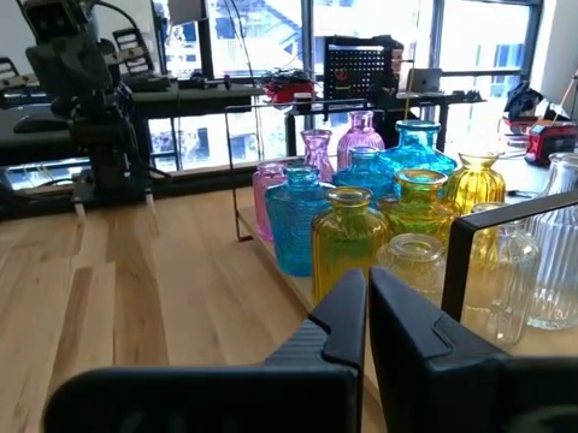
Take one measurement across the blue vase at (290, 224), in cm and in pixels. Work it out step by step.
True size ≈ 10.2 cm
Opposite edges: (279, 265), (307, 164)
Size in the image = √((307 - 279)² + (265 - 164)²) = 105 px
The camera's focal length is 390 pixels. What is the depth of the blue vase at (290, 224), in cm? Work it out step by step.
Distance from the camera = focal length × true size / size in the image = 390 × 10.2 / 105 = 37.9 cm
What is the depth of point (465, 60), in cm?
445.5
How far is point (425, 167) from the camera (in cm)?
39.1
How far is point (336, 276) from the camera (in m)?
0.297
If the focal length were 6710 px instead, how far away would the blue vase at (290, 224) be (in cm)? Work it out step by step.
Distance from the camera = focal length × true size / size in the image = 6710 × 10.2 / 105 = 651.8 cm
